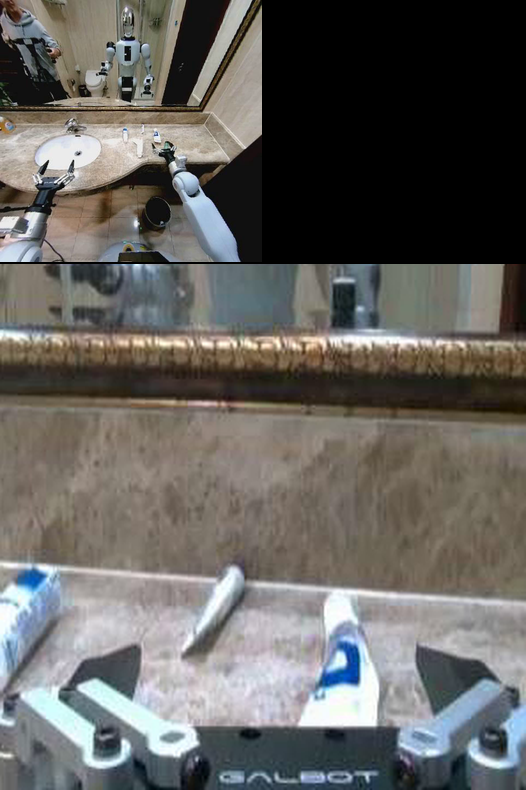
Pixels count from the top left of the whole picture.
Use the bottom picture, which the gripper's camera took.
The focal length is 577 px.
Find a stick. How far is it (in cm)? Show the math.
Location: (213, 606)
Endpoints: (196, 651), (241, 566)
Apparent size = sqrt((241 - 196)^2 + (651 - 566)^2) = 96 px
Real size ≈ 8.0 cm
Depth = focal length * real size / apparent size = 577 * 8.0 / 96 = 48.1 cm
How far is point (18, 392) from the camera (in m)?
0.559
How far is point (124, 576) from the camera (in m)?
0.564
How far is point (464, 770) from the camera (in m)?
0.128
